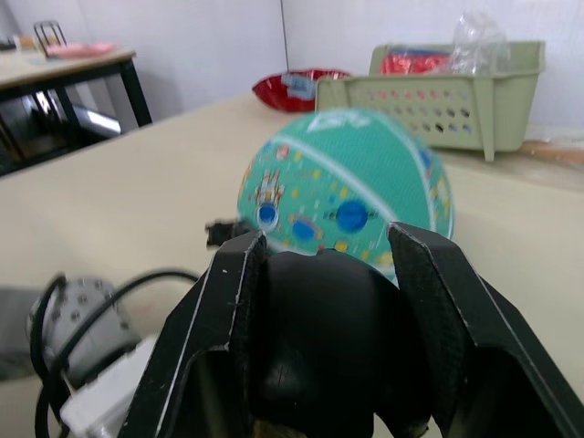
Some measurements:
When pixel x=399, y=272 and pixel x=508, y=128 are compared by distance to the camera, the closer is pixel x=399, y=272.
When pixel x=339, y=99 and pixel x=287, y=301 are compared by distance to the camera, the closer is pixel x=287, y=301.
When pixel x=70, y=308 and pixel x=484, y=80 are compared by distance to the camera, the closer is pixel x=70, y=308.
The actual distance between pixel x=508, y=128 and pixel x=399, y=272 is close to 45.1 cm.
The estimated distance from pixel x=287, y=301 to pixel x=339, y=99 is 51.2 cm.
